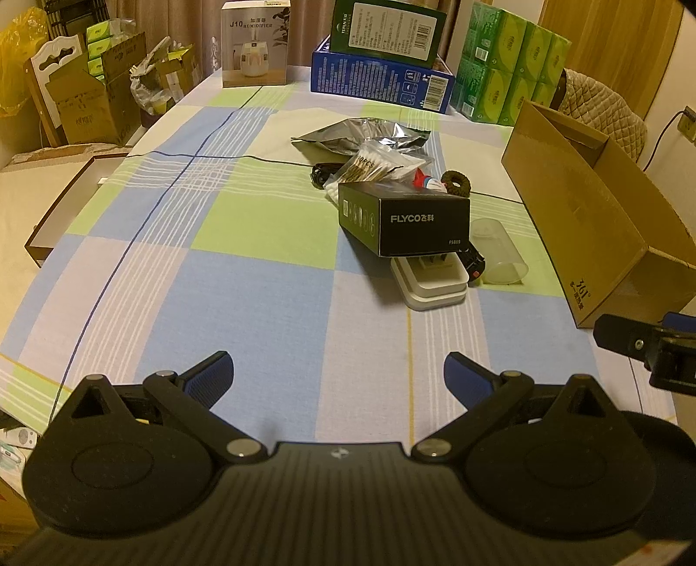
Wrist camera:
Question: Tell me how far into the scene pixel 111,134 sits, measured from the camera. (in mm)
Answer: 888 mm

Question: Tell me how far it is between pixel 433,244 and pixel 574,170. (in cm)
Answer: 23.7 cm

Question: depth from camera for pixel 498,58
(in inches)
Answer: 18.8 in

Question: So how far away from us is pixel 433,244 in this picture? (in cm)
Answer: 24.2 cm

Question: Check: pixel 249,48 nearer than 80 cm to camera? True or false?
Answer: True

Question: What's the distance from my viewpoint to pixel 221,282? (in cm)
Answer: 28.2 cm

